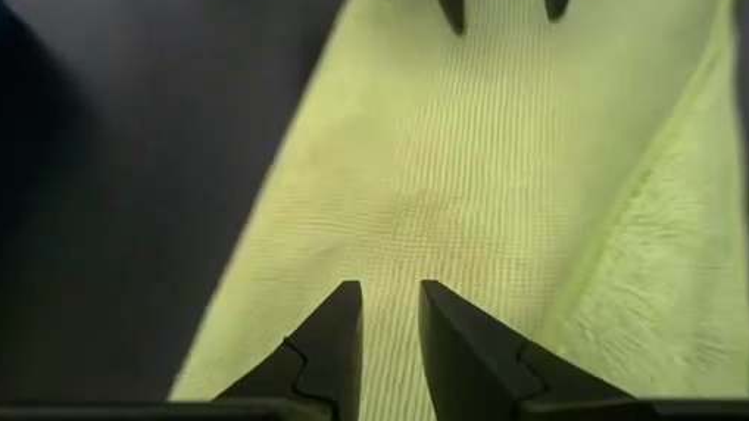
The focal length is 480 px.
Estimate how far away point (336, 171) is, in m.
0.172
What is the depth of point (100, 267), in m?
0.160
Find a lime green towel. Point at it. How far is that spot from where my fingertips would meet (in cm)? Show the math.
Where the fingertips would meet: at (392, 305), depth ≈ 11.0 cm
Lime green towel: at (509, 161), depth ≈ 16.7 cm
Ahead = object depth - fingertip depth = 16.7 - 11.0 = 5.7 cm
Right of the fingertips ≈ 4.7 cm
Down from the fingertips ≈ -4.1 cm
Straight-line distance = sqrt(ahead^2 + right^2 + down^2) = sqrt(5.7^2 + 4.7^2 + (-4.1)^2) = 8.4 cm
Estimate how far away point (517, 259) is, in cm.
14.7
